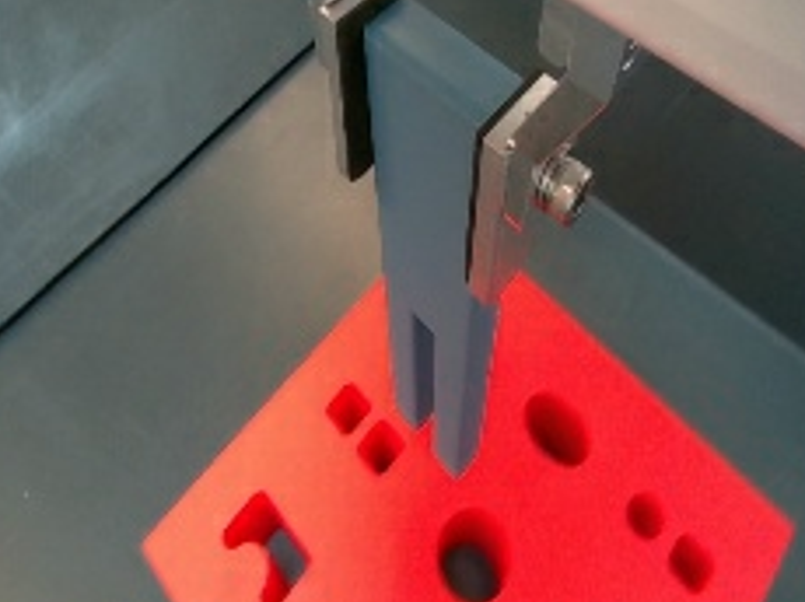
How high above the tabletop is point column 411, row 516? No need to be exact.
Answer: Roughly 50 mm.
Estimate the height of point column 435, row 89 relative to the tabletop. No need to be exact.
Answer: Roughly 239 mm.
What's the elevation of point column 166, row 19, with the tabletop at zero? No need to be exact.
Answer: Roughly 53 mm.
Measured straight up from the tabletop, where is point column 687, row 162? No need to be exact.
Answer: Roughly 59 mm.
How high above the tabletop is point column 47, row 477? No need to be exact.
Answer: Roughly 0 mm.
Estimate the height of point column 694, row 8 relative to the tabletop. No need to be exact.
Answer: Roughly 275 mm.
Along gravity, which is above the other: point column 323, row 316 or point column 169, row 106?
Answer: Point column 169, row 106.
